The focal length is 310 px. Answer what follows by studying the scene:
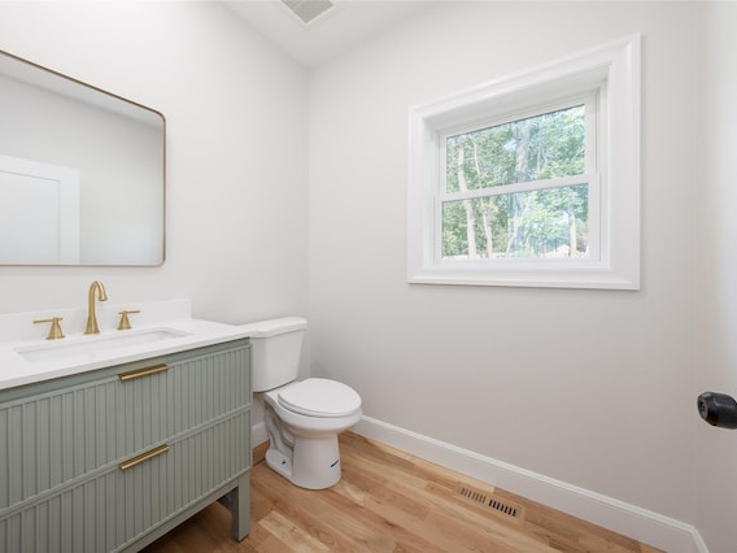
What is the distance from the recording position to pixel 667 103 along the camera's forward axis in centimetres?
121

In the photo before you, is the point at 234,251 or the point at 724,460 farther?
the point at 234,251

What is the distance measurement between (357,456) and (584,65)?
2.30 meters

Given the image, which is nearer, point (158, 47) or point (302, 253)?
point (158, 47)

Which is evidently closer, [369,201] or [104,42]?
[104,42]

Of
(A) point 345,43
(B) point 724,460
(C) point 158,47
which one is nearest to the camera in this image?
(B) point 724,460

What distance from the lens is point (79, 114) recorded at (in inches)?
51.1

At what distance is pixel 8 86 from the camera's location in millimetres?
1140

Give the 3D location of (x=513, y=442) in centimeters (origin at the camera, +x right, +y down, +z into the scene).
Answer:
(73, 83, 156)

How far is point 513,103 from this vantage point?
162cm

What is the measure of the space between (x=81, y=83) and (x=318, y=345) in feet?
5.98

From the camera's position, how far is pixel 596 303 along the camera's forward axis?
4.43 ft

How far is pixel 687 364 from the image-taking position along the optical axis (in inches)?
47.0

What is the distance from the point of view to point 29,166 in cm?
119

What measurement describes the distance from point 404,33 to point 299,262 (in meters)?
1.59

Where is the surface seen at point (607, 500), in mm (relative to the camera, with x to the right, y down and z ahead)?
(1038, 969, 1336)

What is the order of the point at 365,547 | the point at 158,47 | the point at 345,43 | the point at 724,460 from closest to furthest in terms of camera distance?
the point at 724,460 < the point at 365,547 < the point at 158,47 < the point at 345,43

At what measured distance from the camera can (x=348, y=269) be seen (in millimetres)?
2129

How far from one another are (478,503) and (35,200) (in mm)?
2280

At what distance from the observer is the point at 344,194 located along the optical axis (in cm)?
214

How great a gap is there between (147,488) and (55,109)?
1454mm

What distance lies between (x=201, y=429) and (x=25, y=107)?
53.8 inches

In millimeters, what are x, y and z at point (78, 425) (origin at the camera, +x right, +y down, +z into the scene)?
(-809, 415, 882)
